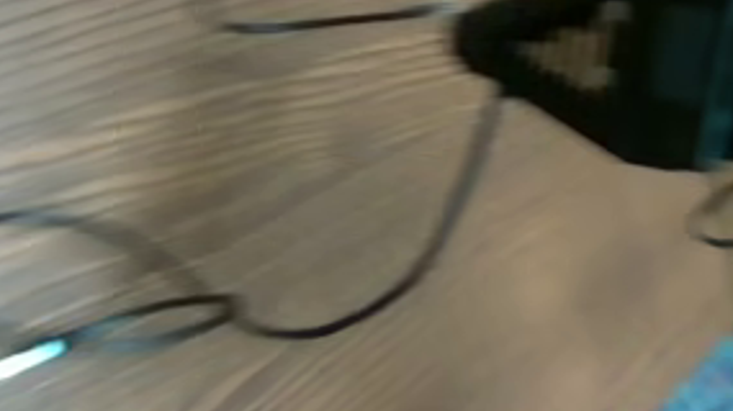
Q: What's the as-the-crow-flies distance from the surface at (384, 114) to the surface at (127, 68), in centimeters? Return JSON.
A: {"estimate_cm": 19.7}
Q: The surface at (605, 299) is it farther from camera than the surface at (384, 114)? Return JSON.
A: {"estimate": true}
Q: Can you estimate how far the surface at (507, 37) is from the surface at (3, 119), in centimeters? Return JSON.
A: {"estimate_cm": 27.1}
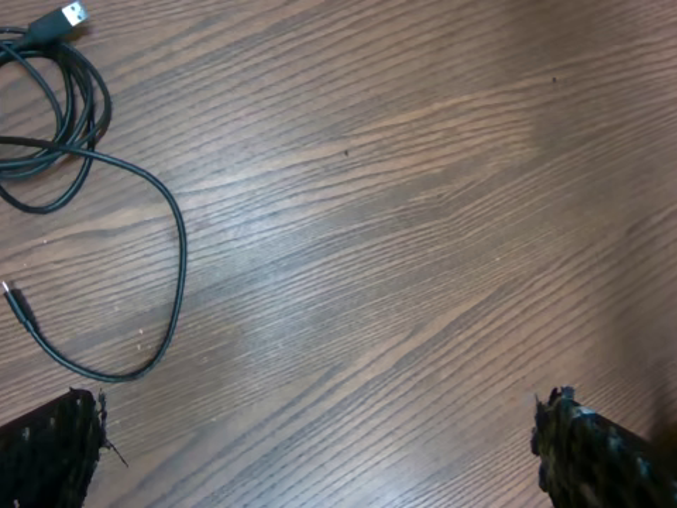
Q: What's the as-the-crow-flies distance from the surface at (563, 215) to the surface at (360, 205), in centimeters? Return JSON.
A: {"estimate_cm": 19.0}
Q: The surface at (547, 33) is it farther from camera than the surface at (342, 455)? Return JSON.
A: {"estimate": true}
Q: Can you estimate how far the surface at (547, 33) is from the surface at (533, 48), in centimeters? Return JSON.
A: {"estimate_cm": 2.4}
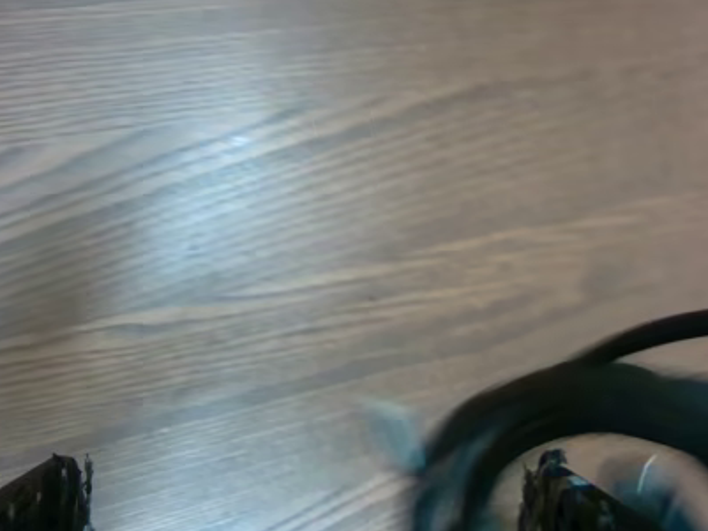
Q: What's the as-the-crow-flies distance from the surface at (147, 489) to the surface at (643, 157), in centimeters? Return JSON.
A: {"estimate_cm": 49.0}
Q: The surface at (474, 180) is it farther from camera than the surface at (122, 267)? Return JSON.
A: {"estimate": true}
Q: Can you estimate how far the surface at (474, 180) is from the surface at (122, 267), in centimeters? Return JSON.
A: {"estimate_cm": 27.4}
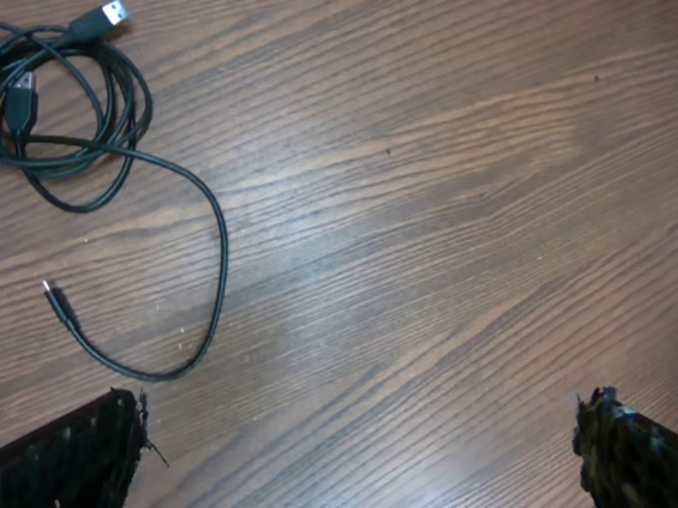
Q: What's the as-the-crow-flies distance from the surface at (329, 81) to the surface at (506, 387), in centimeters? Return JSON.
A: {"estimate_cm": 28.1}
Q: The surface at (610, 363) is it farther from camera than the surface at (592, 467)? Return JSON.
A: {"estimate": true}
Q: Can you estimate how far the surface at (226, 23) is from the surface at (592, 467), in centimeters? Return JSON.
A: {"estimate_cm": 36.4}
